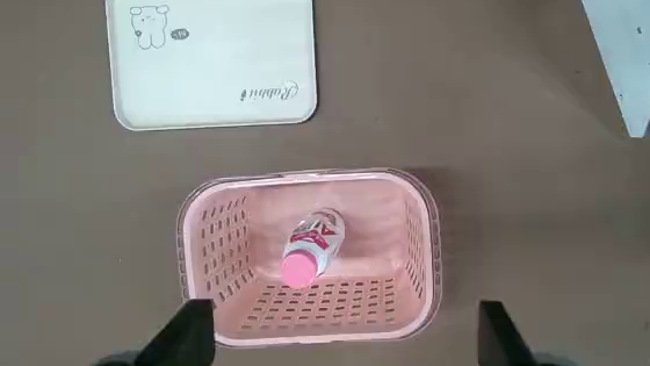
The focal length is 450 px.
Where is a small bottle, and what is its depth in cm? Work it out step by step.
Location: (316, 241)
Edge pixels: (291, 234), (330, 260)
Apparent size = sqrt((330 - 291)^2 + (260 - 234)^2) = 47 px
Real size: about 5.5 cm
Distance = focal length * real size / apparent size = 450 * 5.5 / 47 = 52.7 cm
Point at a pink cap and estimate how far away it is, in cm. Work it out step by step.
Location: (300, 264)
Edge pixels: (281, 270), (317, 270)
Apparent size = 317 - 281 = 36 px
Real size: about 3.8 cm
Distance = focal length * real size / apparent size = 450 * 3.8 / 36 = 47.5 cm
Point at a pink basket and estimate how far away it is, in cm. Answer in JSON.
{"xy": [377, 293], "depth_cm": 62.2}
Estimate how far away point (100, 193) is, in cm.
68.8
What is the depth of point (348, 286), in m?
0.655
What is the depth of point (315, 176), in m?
0.510
